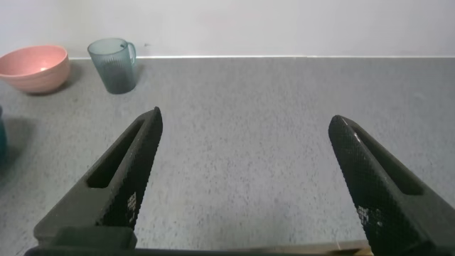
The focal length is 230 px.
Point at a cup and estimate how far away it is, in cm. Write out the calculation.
Location: (113, 65)
Opposite edges: (105, 38), (131, 90)
Size in pixels = sqrt((131 - 105)**2 + (90 - 38)**2) = 58 px
Physical size ~ 13.9 cm
Depth = focal length * physical size / size in pixels = 230 * 13.9 / 58 = 55.1 cm
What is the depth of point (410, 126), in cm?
51.6
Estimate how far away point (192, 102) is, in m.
0.551
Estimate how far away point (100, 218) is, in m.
0.065
